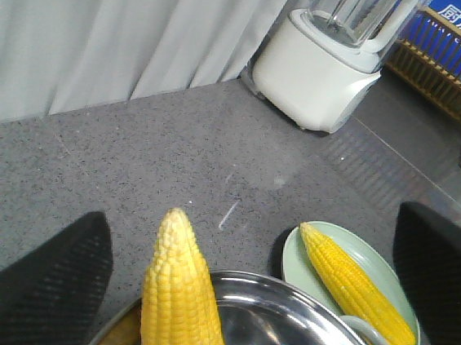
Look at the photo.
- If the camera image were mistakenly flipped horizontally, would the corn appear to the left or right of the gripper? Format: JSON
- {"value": "left"}
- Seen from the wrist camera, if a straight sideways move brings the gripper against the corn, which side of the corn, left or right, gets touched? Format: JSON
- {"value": "left"}
